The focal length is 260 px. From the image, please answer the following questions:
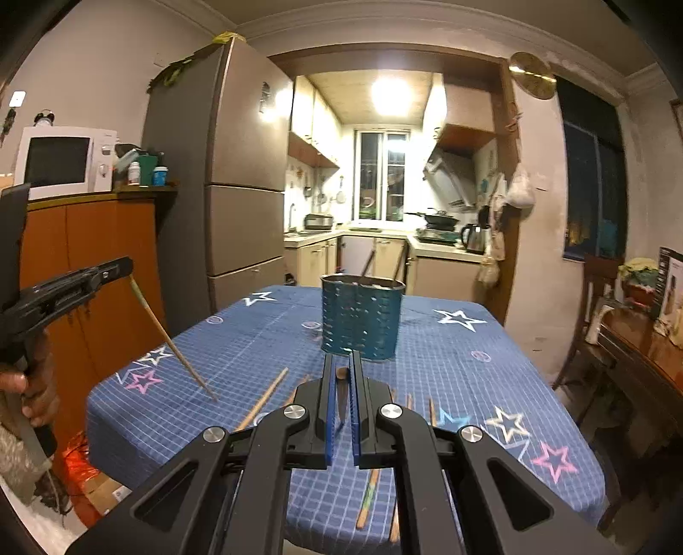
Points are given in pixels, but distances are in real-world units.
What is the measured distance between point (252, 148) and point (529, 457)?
4.242ft

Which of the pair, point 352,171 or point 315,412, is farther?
point 352,171

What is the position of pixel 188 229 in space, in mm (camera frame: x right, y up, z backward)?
(-602, 244, -901)

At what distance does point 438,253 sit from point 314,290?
1.028 metres

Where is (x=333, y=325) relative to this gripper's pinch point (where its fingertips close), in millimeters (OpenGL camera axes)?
(-13, -28, -354)

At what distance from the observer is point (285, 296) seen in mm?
837

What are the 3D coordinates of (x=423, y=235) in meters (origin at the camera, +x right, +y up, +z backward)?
(0.721, 0.479, -2.159)

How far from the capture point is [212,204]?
844mm

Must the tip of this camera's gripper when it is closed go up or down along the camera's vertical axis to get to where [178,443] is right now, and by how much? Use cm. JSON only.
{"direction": "down", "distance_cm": 15.2}

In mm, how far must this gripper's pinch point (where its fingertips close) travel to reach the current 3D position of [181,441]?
274

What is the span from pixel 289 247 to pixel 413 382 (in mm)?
1571

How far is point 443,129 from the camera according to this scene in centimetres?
147.9

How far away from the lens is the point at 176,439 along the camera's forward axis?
244 millimetres

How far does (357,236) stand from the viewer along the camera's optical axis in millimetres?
3154

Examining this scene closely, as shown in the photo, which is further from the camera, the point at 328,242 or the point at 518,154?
the point at 328,242

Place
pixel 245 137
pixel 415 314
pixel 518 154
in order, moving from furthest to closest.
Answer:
pixel 518 154, pixel 245 137, pixel 415 314

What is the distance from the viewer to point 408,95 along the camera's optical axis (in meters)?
2.107

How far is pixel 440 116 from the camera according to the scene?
1.500 meters

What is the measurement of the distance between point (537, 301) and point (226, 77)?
1.948m

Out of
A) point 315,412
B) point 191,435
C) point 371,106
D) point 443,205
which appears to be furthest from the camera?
point 443,205

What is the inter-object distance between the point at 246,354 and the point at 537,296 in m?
1.578

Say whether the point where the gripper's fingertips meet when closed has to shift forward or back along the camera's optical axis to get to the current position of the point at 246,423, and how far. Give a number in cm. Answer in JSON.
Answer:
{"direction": "forward", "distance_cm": 16.7}

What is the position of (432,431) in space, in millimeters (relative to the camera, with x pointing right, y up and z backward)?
(27, -41, -66)

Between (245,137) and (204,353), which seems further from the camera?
(245,137)

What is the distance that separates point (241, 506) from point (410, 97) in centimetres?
307.2

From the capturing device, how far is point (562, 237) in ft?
3.722

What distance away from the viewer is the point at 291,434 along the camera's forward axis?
70mm
